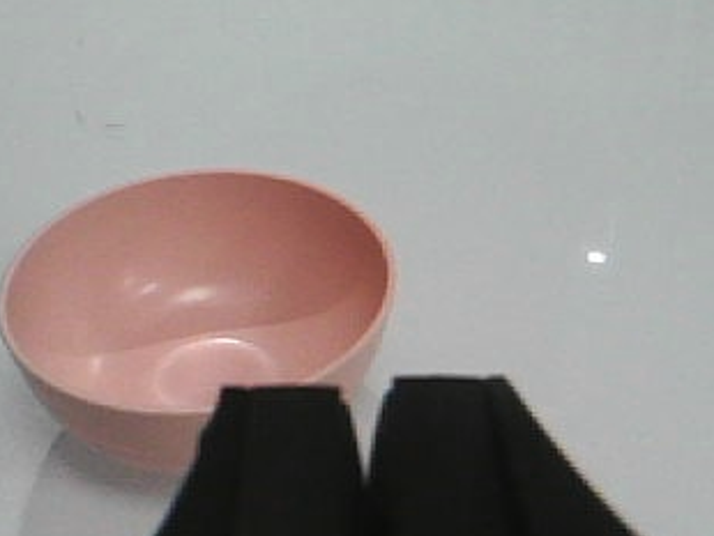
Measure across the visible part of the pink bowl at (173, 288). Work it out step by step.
True span ≈ 13.3 cm
Edge pixels: (27, 380), (376, 230)
Span in the image = sqrt((376 - 27)^2 + (380 - 230)^2) = 380 px
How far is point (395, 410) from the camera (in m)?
0.11
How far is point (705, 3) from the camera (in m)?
0.72
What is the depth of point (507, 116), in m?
0.60
